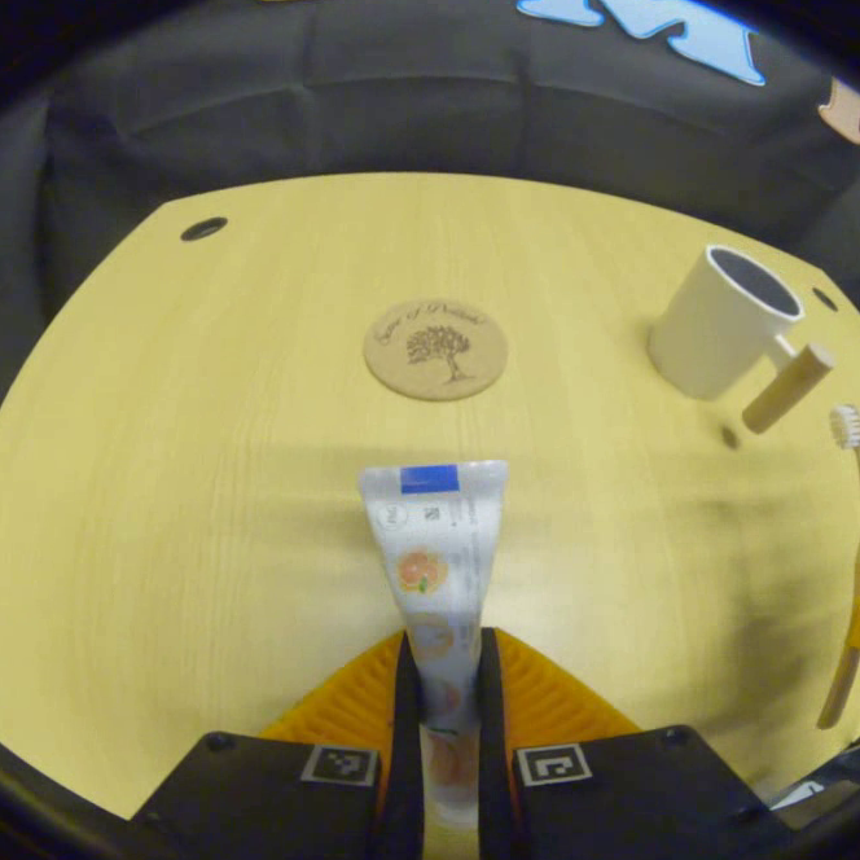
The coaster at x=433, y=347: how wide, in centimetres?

9.4 cm.

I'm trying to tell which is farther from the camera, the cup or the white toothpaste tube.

The cup.

